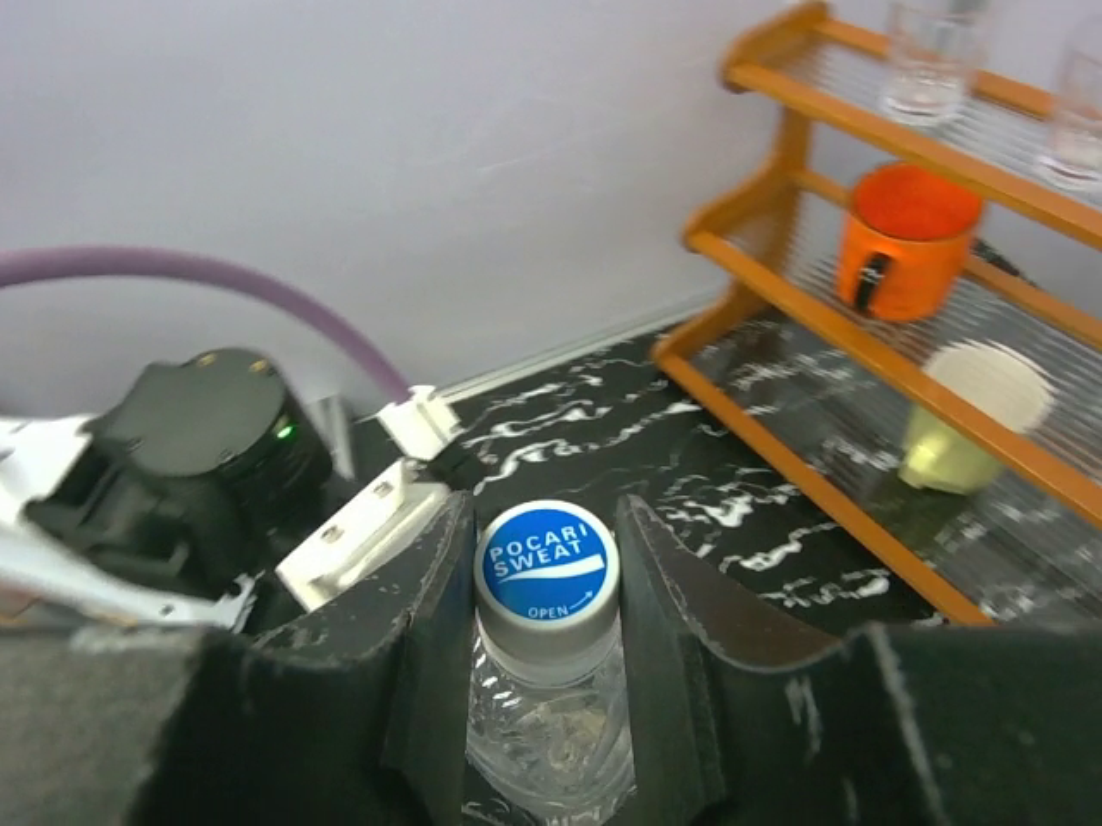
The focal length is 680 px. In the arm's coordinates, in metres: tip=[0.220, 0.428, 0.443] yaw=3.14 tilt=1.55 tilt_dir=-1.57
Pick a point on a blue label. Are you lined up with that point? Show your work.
Blue label: pixel (544, 563)
Where the gripper would land, going straight down: (647, 818)
Error right in the image ~ 0.003 m
Error up in the image ~ -0.025 m, after correcting for the viewing angle (in raw pixels, the point is above the landing spot)
Image right, in the arm's axes = (cos(yaw), sin(yaw)) = (cos(3.14), sin(3.14)) = (-1.000, 0.002)
Image up, in the arm's axes = (-sin(yaw), cos(yaw)) = (-0.002, -1.000)
Move = error right * image right + error up * image up = 0.003 * (-1.000, 0.002) + (-0.025) * (-0.002, -1.000) = (-0.003, 0.025) m
New position = tip + move = (0.220, 0.428) + (-0.003, 0.025) = (0.217, 0.453) m
Distance to move = sqrt((-0.003)**2 + 0.025**2) = 0.025 m
Lined up (within 0.02 m)? 0.025 >= 0.02, so no
